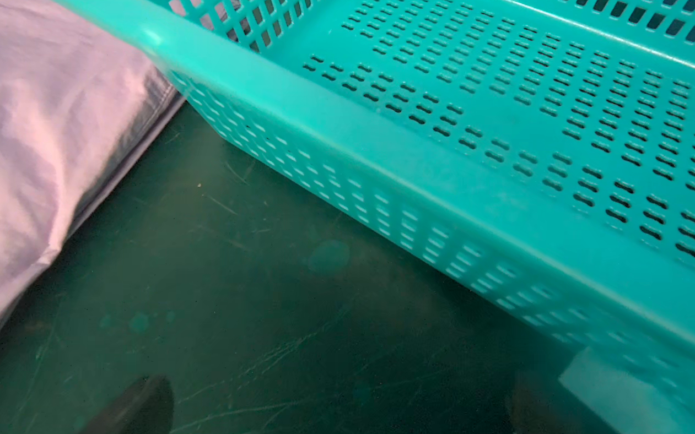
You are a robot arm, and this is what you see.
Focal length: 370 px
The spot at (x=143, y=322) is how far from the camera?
Around 15.8 centimeters.

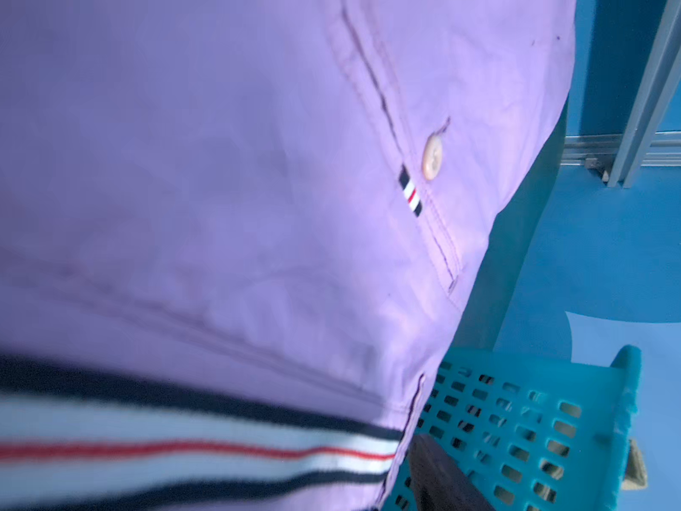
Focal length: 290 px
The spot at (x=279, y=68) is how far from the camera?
Around 5.6 centimeters.

